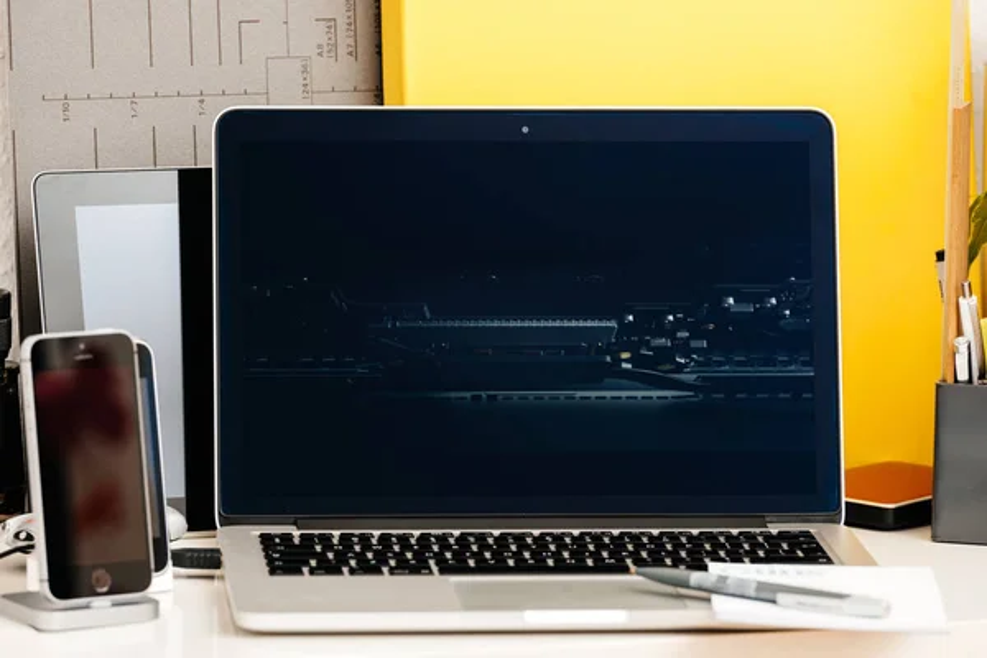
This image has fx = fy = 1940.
Input: how far away is the wooden stick @ (956, 234) from the camera in this shot
Output: about 1039 mm
Input: Report the depth value at the spot at pixel (232, 454).
Output: about 1000 mm
Input: From the camera, how far is the laptop @ (520, 364)?
Output: about 1010 mm
Input: Estimate, in the real 3D scene, the distance from the laptop keyboard @ (527, 550) to the spot at pixel (561, 551).
Output: about 17 mm
Input: Estimate depth: the tablet @ (137, 293).
Output: about 1071 mm
Input: How far is the spot at pixel (232, 454) away from the smartphone @ (86, 466)?
Output: about 118 mm
Input: what is distance between the laptop @ (520, 364) and the tablet @ (137, 293)
Output: about 223 mm
